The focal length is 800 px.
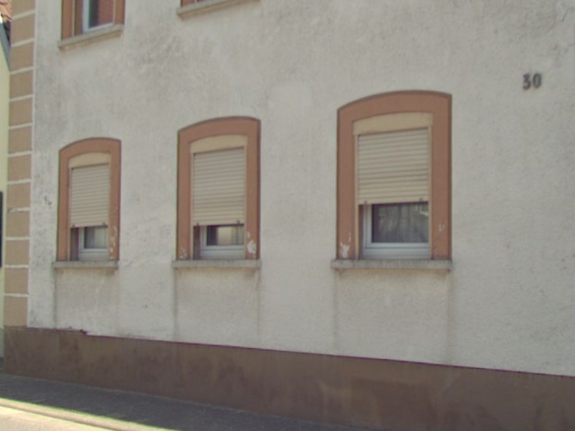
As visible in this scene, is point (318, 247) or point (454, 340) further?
point (318, 247)

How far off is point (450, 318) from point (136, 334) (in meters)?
3.87

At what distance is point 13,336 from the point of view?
10459 millimetres

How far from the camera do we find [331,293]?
24.7ft

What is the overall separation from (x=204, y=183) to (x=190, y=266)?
87cm

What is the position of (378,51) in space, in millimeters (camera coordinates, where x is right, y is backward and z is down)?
(831, -7312, -1458)

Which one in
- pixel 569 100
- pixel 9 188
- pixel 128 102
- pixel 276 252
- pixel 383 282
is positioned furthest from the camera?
pixel 9 188

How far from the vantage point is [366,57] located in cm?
739

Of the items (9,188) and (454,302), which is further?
(9,188)

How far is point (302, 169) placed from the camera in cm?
776

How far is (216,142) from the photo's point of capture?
8.50 m

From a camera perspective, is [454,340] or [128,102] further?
[128,102]

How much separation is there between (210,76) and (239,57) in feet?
1.38

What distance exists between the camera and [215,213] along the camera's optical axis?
8449 millimetres

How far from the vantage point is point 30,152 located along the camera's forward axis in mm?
10410

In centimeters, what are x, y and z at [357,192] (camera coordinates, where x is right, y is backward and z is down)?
(65, -742, -20)

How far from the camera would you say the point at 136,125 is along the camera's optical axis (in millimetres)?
9211

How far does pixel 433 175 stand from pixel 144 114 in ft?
12.2

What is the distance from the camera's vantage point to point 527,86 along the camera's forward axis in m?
6.47

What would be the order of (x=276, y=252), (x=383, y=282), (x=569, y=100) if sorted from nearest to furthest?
(x=569, y=100), (x=383, y=282), (x=276, y=252)

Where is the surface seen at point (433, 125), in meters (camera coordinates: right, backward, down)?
(1.26, -6.97, -0.76)

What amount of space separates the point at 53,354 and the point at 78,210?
70.5 inches

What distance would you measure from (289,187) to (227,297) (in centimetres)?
133
